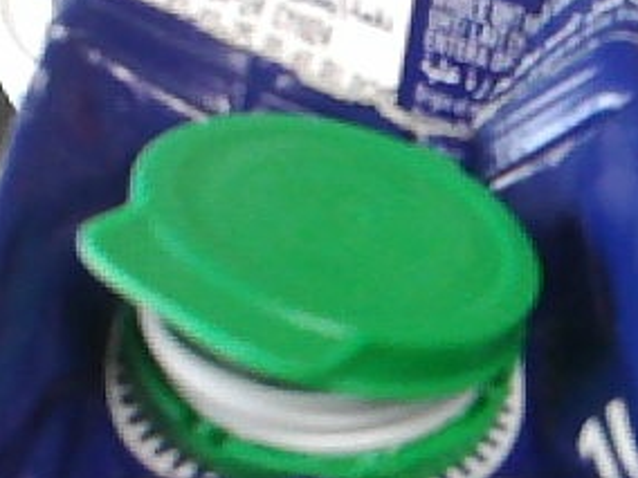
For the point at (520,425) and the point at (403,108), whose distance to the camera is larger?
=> The point at (403,108) lies farther out.
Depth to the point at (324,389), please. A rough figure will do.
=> Close to 7 cm.
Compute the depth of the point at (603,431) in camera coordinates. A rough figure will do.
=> 7 cm.
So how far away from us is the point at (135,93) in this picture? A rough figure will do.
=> I'd estimate 10 cm.
